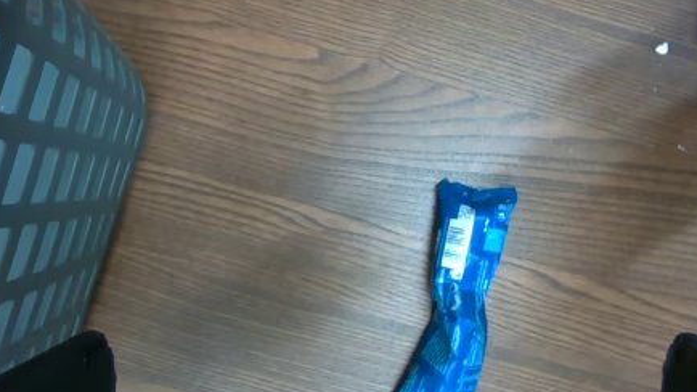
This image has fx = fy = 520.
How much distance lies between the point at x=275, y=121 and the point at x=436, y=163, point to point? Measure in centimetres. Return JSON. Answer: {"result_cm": 13.1}
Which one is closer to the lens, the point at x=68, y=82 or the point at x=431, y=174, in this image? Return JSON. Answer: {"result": "point at x=68, y=82"}
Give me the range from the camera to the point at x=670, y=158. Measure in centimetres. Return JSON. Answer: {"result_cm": 41.8}
